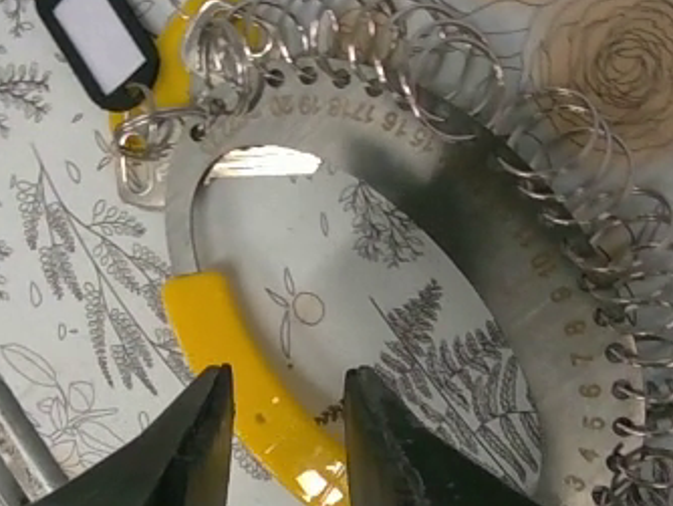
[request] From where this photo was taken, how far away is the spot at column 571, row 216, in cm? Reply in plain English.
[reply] The spot at column 571, row 216 is at a depth of 17.4cm.
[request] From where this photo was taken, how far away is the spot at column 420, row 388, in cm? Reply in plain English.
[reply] In this image, the depth of the spot at column 420, row 388 is roughly 19.2cm.
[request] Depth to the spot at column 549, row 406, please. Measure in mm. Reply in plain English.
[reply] The spot at column 549, row 406 is at a depth of 183mm.
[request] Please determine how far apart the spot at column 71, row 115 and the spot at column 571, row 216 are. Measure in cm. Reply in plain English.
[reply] A straight line from the spot at column 71, row 115 to the spot at column 571, row 216 would be 13.1cm long.
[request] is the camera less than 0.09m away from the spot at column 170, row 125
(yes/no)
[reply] No
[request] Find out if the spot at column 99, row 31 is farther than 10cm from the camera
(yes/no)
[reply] Yes
